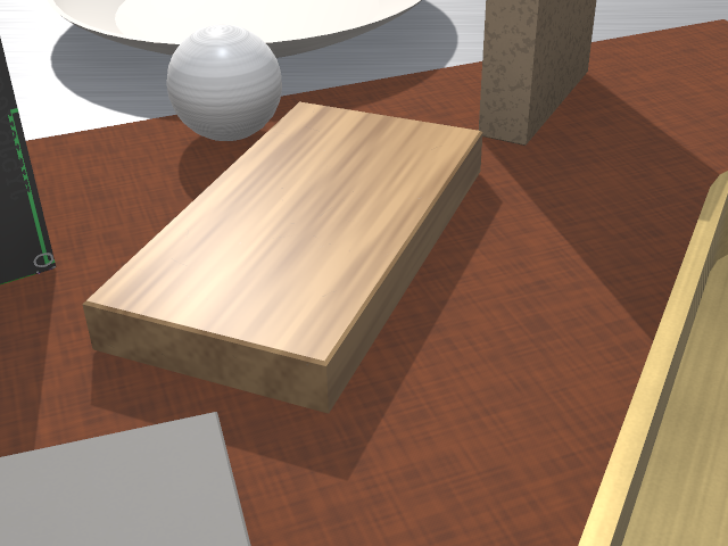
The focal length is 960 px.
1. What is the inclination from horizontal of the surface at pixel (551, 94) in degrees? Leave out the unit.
90
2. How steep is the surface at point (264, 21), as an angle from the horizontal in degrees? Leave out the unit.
0
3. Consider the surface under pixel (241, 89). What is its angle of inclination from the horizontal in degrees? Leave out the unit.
76
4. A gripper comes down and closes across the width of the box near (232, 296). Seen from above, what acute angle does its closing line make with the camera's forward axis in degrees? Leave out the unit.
68
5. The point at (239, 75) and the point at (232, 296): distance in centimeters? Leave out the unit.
11
